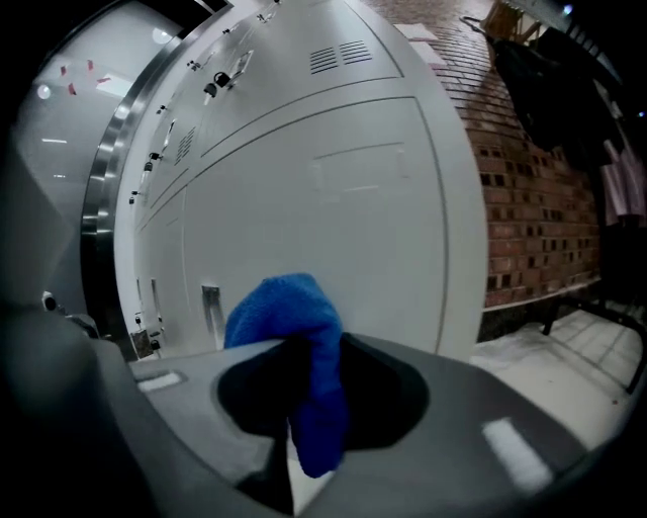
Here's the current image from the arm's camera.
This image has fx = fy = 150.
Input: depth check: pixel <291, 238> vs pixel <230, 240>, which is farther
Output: Pixel <230, 240>
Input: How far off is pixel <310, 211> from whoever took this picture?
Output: 11.2 cm
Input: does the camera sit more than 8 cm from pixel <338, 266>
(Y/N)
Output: Y
